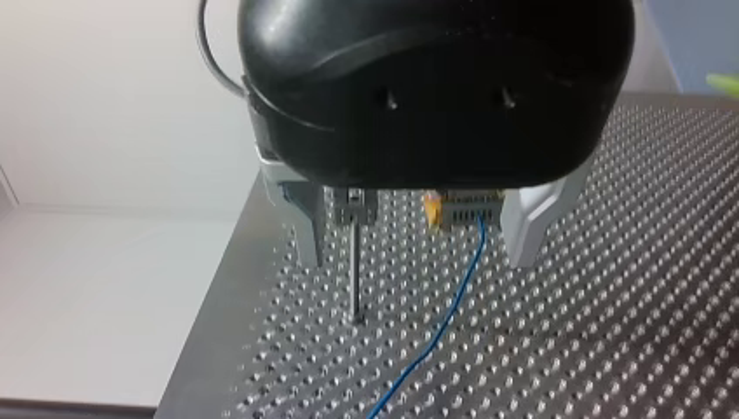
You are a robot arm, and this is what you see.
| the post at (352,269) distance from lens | 420mm |
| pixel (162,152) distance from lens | 1544mm |
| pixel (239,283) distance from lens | 481mm |
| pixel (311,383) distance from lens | 399mm |
